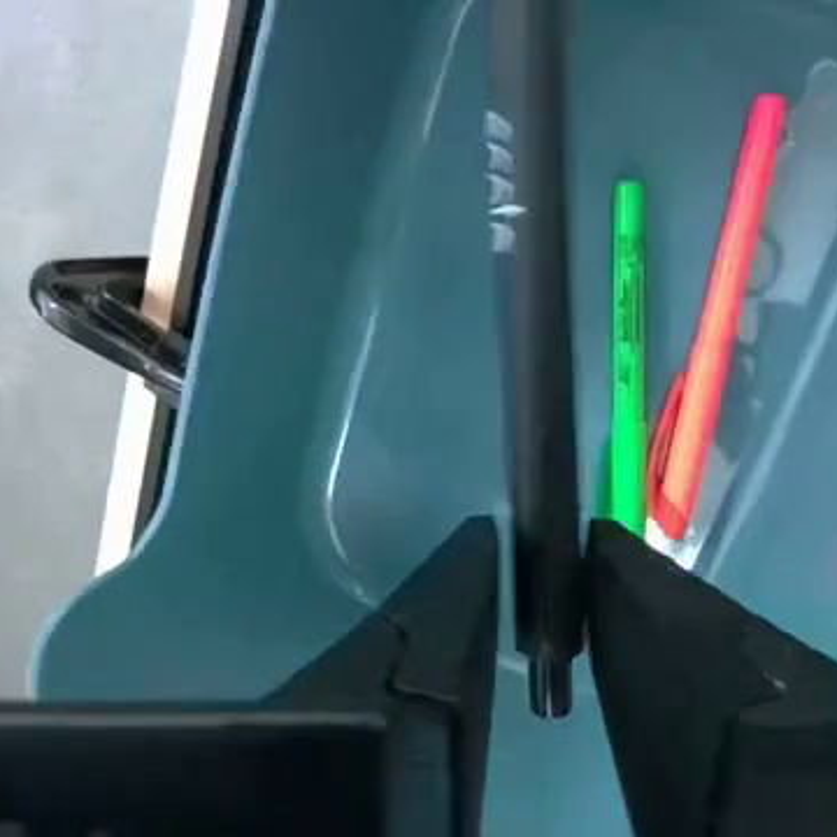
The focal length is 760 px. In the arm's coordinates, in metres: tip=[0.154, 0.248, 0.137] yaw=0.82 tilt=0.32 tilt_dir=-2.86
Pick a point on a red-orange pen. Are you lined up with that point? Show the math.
Red-orange pen: at (724, 294)
Where the gripper would land: (553, 555)
Offset right in the image ~ 0.025 m
Offset up in the image ~ 0.035 m
Image right, in the arm's axes = (cos(yaw), sin(yaw)) = (cos(0.82), sin(0.82)) = (0.682, 0.731)
Image up, in the arm's axes = (-sin(yaw), cos(yaw)) = (-0.731, 0.682)
Move = offset right * image right + offset up * image up = 0.025 * (0.682, 0.731) + 0.035 * (-0.731, 0.682) = (-0.009, 0.042) m
Goal = tip + move = (0.154, 0.248) + (-0.009, 0.042) = (0.145, 0.290) m
Distance to move = sqrt((-0.009)**2 + 0.042**2) = 0.043 m
Lined up (within 0.02 m)? 0.043 >= 0.02, so no
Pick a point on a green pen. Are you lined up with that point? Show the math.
Green pen: at (626, 349)
Where the gripper would land: (553, 555)
Offset right in the image ~ -0.004 m
Offset up in the image ~ 0.016 m
Image right, in the arm's axes = (cos(yaw), sin(yaw)) = (cos(0.82), sin(0.82)) = (0.682, 0.731)
Image up, in the arm's axes = (-sin(yaw), cos(yaw)) = (-0.731, 0.682)
Move = offset right * image right + offset up * image up = -0.004 * (0.682, 0.731) + 0.016 * (-0.731, 0.682) = (-0.014, 0.008) m
Goal = tip + move = (0.154, 0.248) + (-0.014, 0.008) = (0.140, 0.256) m
Distance to move = sqrt((-0.014)**2 + 0.008**2) = 0.016 m
Lined up (within 0.02 m)? 0.016 < 0.02, so yes
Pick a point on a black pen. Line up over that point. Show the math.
Black pen: at (533, 349)
Where the gripper would land: (553, 555)
Offset right in the image ~ -0.002 m
Offset up in the image ~ 0.030 m
Image right, in the arm's axes = (cos(yaw), sin(yaw)) = (cos(0.82), sin(0.82)) = (0.682, 0.731)
Image up, in the arm's axes = (-sin(yaw), cos(yaw)) = (-0.731, 0.682)
Move = offset right * image right + offset up * image up = -0.002 * (0.682, 0.731) + 0.030 * (-0.731, 0.682) = (-0.023, 0.019) m
Goal = tip + move = (0.154, 0.248) + (-0.023, 0.019) = (0.131, 0.267) m
Distance to move = sqrt((-0.023)**2 + 0.019**2) = 0.030 m
Lined up before moving (within 0.02 m)? 0.030 >= 0.02, so no
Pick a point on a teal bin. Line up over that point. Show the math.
Teal bin: at (317, 370)
Where the gripper would land: (553, 555)
Offset right in the image ~ -0.109 m
Offset up in the image ~ 0.009 m
Image right, in the arm's axes = (cos(yaw), sin(yaw)) = (cos(0.82), sin(0.82)) = (0.682, 0.731)
Image up, in the arm's axes = (-sin(yaw), cos(yaw)) = (-0.731, 0.682)
Move = offset right * image right + offset up * image up = -0.109 * (0.682, 0.731) + 0.009 * (-0.731, 0.682) = (-0.081, -0.074) m
Goal = tip + move = (0.154, 0.248) + (-0.081, -0.074) = (0.073, 0.174) m
Distance to move = sqrt((-0.081)**2 + (-0.074)**2) = 0.110 m
Lined up before moving (within 0.02 m)? 0.110 >= 0.02, so no
